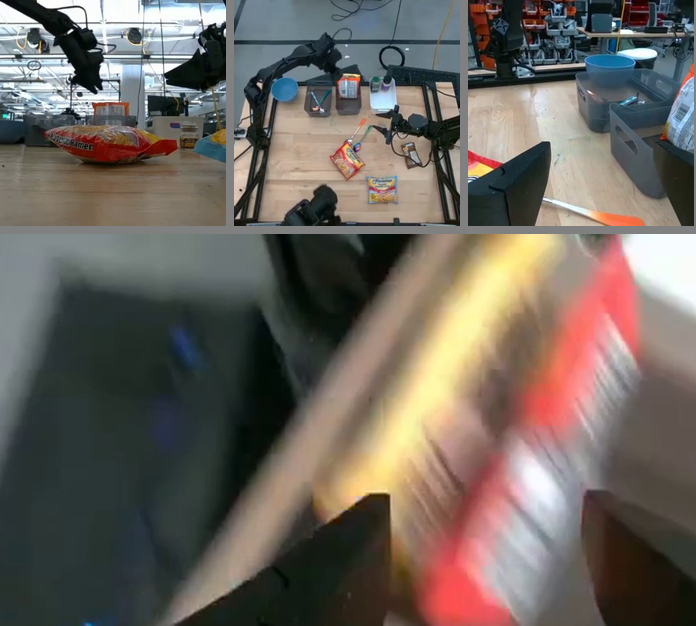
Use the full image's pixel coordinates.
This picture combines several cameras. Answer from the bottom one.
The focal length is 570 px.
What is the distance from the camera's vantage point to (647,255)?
30.6 cm

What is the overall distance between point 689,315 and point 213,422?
1.821 feet

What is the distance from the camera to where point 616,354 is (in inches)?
6.71

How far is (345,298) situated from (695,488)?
2.361ft

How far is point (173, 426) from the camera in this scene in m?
0.70

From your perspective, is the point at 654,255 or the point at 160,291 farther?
the point at 160,291

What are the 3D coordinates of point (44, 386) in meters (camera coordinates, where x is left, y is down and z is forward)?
(0.349, -0.052, 0.716)

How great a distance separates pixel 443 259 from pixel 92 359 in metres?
0.53

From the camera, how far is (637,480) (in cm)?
27.7

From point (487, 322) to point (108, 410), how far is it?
634 millimetres

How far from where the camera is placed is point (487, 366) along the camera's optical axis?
0.510 ft

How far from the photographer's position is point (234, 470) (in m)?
0.69

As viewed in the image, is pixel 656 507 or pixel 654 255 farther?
pixel 654 255

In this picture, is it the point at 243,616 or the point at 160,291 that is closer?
the point at 243,616

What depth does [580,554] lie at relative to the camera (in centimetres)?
26.9

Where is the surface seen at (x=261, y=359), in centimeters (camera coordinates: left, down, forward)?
(10.5, -8.8, 72.8)

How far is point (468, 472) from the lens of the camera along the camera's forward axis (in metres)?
0.15
